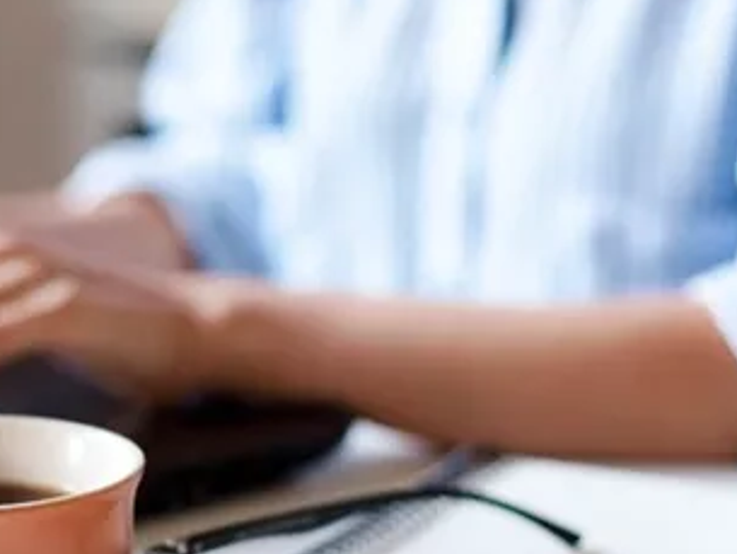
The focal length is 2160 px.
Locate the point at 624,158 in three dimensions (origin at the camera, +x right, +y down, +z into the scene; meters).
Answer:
(0.12, -0.06, 1.05)

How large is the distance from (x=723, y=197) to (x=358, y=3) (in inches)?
9.5

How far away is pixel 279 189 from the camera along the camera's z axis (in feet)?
4.02

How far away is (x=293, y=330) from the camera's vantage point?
912mm

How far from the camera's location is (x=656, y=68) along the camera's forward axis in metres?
1.06

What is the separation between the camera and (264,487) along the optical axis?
0.86 m

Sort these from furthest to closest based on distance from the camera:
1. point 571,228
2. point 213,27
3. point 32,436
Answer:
point 213,27
point 571,228
point 32,436

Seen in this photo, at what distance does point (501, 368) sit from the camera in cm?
91

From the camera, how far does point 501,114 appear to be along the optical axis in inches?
43.3

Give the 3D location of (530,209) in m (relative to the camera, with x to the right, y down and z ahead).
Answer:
(0.08, -0.03, 1.08)

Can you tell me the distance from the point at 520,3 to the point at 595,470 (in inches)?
13.0

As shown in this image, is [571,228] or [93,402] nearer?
[93,402]

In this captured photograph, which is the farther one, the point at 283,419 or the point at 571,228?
the point at 571,228

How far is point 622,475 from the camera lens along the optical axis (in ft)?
2.83

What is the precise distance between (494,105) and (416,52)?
0.07 metres

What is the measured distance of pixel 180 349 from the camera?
89cm

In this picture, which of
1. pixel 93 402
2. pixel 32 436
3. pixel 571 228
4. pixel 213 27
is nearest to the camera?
pixel 32 436

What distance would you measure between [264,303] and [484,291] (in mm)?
234

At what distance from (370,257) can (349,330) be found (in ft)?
0.87

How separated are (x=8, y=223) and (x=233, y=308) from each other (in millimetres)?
237

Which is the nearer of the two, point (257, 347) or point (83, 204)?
point (257, 347)

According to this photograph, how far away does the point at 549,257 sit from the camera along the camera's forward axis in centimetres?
108

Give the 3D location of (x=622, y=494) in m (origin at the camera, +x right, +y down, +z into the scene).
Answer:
(0.10, 0.08, 0.83)
